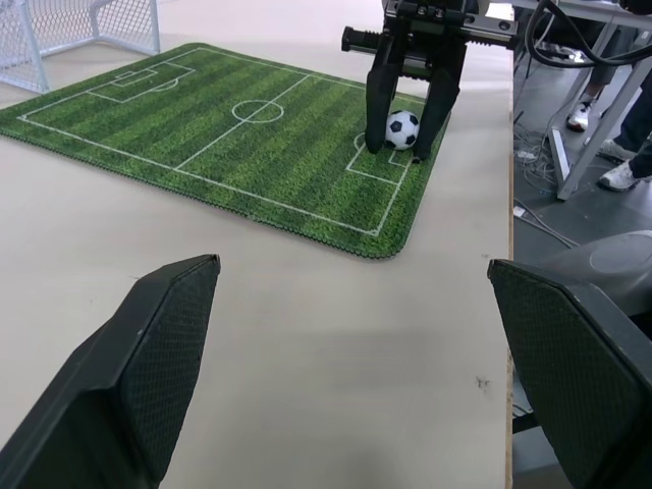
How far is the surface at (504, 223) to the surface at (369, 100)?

approx 10.1 cm

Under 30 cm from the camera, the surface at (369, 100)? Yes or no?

Yes

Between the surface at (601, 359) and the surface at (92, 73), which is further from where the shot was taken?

I think the surface at (92, 73).

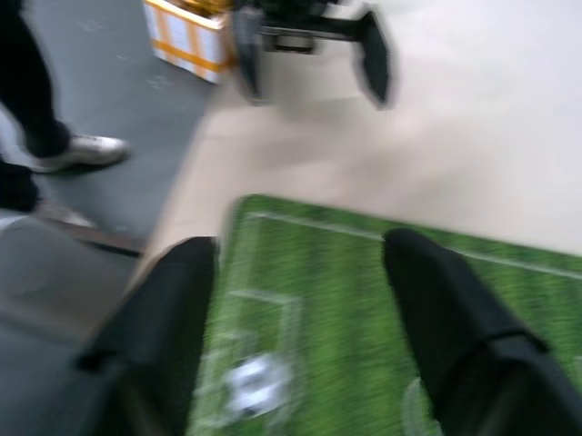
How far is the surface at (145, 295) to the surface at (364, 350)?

approx 13.1 cm

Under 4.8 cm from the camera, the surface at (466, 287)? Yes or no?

No

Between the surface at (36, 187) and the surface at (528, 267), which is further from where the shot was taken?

I think the surface at (36, 187).

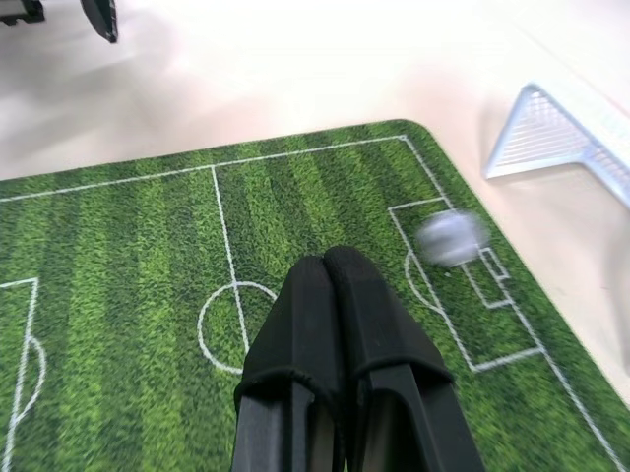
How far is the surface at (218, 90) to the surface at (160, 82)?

approx 3.9 cm

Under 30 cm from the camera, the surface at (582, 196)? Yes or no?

Yes

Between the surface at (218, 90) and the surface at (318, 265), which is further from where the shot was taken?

I think the surface at (218, 90).

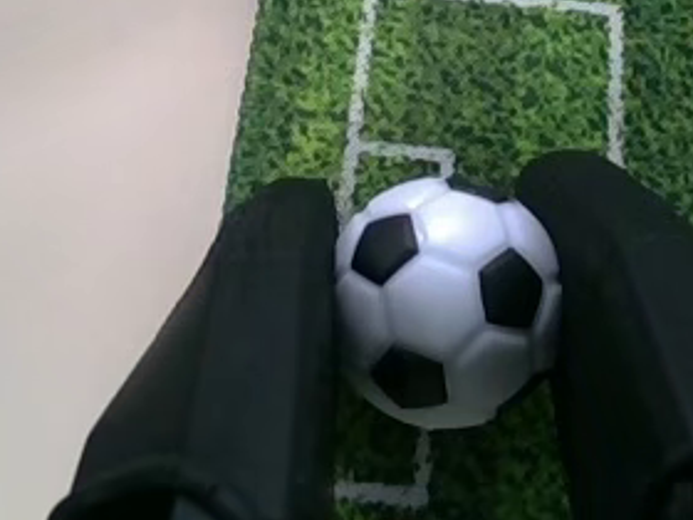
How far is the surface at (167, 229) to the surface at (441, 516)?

approx 4.3 cm

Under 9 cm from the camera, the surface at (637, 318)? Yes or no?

Yes

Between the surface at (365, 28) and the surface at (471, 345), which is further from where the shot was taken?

I think the surface at (365, 28).

